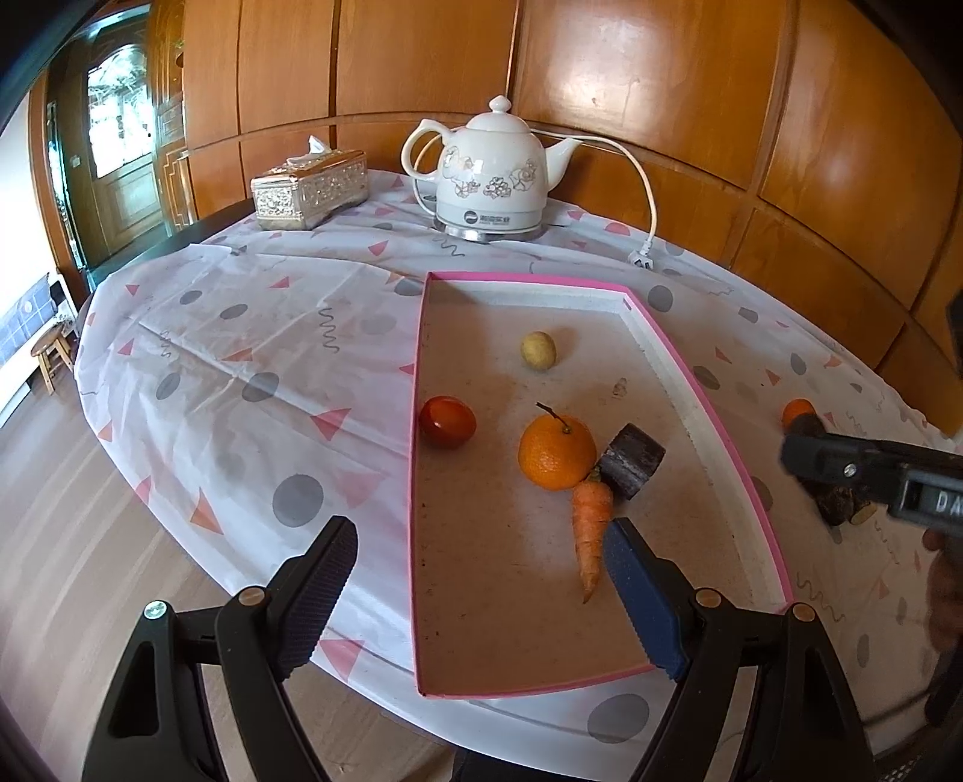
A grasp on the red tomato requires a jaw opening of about 3.0 centimetres.
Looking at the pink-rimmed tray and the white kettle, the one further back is the white kettle.
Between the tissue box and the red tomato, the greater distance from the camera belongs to the tissue box.
